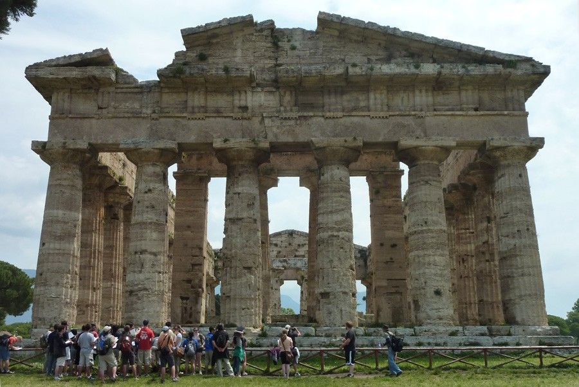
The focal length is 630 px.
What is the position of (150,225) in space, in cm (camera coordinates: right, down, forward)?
(-544, 124, 2453)

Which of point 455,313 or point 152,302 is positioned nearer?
point 152,302

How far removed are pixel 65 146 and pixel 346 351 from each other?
1413 cm

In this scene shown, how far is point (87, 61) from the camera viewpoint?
2588cm

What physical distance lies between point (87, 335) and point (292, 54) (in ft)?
46.8

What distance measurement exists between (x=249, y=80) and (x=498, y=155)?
1053 cm

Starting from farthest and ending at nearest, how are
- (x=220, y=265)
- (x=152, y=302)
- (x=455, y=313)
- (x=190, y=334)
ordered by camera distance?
(x=220, y=265) → (x=455, y=313) → (x=152, y=302) → (x=190, y=334)

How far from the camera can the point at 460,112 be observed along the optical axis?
25.6 metres

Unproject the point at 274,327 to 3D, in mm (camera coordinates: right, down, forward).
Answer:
(-566, 5022, 23531)

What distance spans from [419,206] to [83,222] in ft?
49.3

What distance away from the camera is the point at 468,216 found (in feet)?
103

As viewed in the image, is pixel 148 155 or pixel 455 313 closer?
pixel 148 155

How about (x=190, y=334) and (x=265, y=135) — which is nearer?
(x=190, y=334)

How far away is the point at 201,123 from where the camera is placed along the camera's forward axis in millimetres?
25734

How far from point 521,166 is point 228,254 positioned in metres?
12.3

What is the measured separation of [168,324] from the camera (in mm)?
18641

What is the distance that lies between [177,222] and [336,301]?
385 inches

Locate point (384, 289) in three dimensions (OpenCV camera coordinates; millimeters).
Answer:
(4402, 4462, 29156)

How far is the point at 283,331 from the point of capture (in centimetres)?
1836

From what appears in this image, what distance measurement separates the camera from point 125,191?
1235 inches

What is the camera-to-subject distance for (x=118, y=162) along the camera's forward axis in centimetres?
3116

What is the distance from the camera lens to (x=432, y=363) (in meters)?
20.0

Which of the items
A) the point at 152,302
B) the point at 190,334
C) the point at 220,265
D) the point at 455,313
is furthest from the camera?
the point at 220,265
